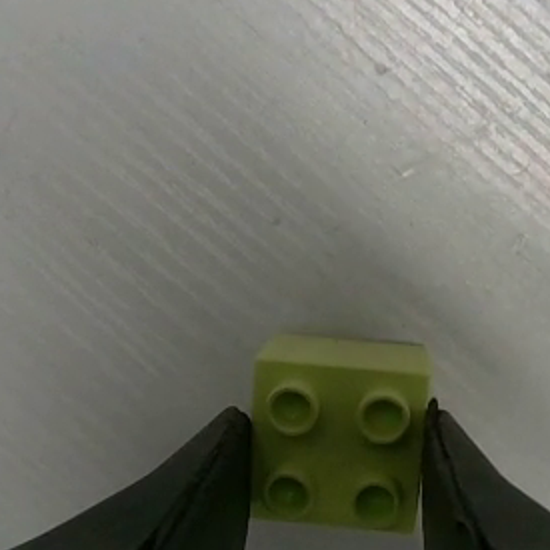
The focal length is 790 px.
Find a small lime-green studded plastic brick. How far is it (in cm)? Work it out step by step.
Position in the image: (341, 405)
Edge pixels: (331, 522), (345, 340)
Size in the image = sqrt((345 - 331)^2 + (522 - 340)^2) = 183 px
True size ≈ 3.4 cm
Depth = focal length * true size / size in the image = 790 * 3.4 / 183 = 14.7 cm
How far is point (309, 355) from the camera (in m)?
0.143
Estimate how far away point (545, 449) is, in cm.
16.2
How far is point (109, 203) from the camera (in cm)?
15.2
